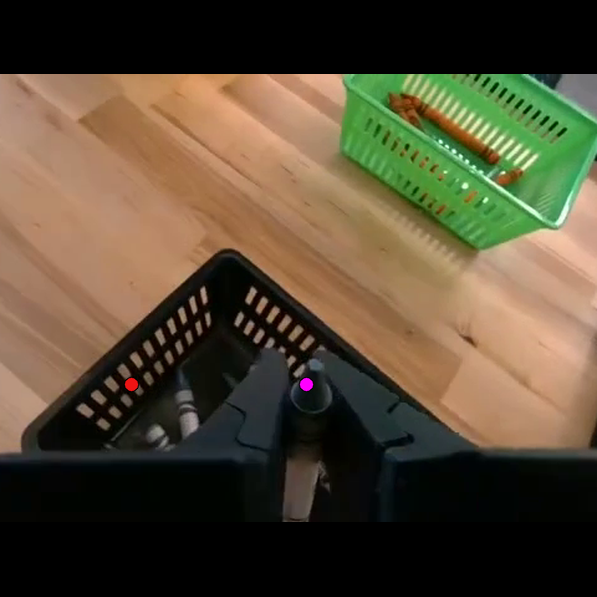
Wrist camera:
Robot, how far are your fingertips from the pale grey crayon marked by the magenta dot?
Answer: 0.027 metres
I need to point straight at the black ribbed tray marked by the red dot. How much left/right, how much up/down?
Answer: 0.070 metres to the left / 0.041 metres down
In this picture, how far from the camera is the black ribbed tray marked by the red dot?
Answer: 0.175 metres
